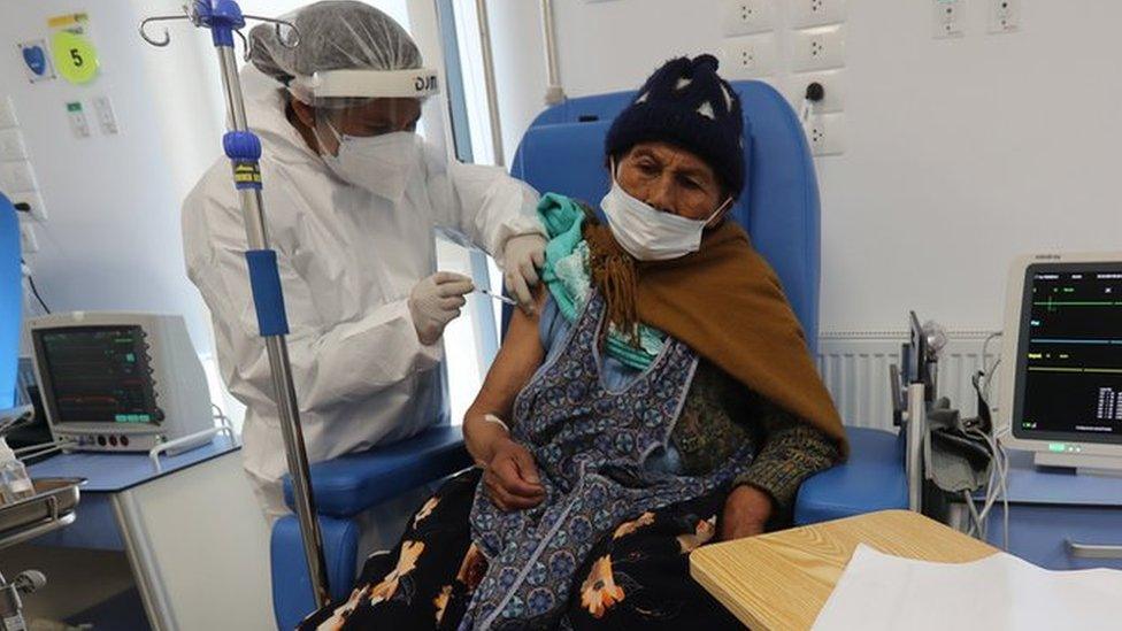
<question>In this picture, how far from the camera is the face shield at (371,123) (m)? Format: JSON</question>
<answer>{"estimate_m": 1.32}</answer>
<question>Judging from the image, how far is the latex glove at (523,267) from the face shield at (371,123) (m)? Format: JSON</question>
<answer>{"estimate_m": 0.34}</answer>
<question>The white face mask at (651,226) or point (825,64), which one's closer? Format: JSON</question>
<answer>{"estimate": "white face mask at (651,226)"}</answer>
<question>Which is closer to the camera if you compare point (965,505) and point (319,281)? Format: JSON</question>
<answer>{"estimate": "point (965,505)"}</answer>
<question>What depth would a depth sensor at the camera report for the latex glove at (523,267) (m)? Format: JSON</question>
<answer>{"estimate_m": 1.35}</answer>
